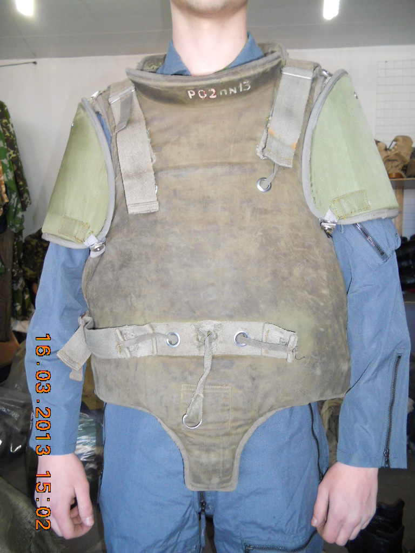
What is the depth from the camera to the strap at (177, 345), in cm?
66.3
